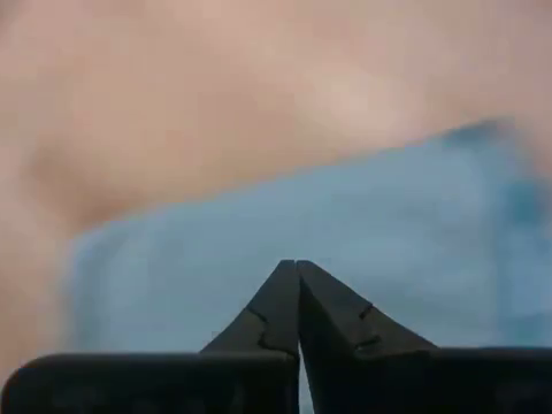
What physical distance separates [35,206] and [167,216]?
8.7cm

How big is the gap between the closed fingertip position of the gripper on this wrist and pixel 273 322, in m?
0.042

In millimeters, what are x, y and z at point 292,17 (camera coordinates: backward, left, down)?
(-185, -8, -94)

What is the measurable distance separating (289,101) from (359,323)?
0.136 meters

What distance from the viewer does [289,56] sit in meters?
0.184

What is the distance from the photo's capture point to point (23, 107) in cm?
21.8

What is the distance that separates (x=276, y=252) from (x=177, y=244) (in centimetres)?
5.2

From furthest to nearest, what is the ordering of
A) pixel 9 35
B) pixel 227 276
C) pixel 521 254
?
pixel 9 35, pixel 227 276, pixel 521 254

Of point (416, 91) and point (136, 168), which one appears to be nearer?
point (416, 91)

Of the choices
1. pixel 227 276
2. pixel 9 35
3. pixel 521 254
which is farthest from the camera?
pixel 9 35

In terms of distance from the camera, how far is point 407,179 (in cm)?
16.8

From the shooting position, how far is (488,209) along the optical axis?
16.0cm

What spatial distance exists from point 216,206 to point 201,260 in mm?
28

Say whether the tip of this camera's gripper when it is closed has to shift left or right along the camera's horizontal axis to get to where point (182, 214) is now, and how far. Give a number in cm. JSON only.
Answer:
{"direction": "left", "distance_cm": 5.4}

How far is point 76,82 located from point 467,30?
0.206 metres

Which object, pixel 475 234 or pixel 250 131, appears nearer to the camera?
pixel 475 234

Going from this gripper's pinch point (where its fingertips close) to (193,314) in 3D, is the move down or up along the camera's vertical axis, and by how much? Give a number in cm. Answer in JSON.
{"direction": "down", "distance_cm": 3.5}

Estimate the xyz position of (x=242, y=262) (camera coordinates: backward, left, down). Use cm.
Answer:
(-18.3, 1.7, 2.7)

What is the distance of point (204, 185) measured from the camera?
0.622 feet

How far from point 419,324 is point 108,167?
17.6 cm

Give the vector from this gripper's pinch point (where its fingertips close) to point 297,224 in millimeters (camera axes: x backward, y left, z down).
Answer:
(-69, -4, -11)

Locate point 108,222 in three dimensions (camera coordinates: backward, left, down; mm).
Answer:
(-200, 92, 9)

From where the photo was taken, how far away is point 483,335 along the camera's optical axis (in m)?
0.158

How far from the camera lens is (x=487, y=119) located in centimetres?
16.3

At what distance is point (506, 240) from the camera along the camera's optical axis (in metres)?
0.157

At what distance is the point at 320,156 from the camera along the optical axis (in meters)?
0.178

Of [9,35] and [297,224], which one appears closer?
[297,224]
